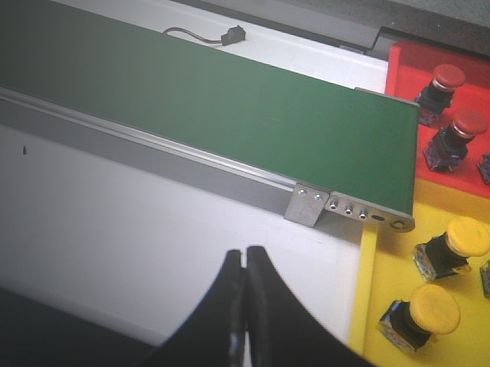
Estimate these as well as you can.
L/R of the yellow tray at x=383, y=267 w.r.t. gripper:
right
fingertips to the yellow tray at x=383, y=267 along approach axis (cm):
23.1
